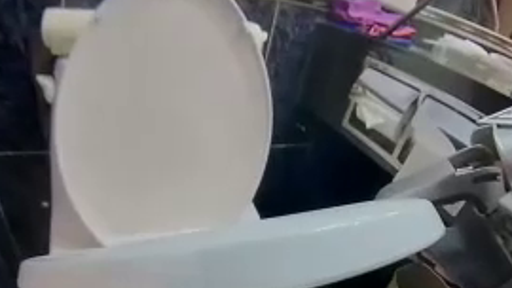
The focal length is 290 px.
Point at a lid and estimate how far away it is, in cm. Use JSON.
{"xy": [164, 101], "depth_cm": 43.7}
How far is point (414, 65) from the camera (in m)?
0.447
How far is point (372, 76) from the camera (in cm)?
54.0
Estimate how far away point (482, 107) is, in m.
0.341
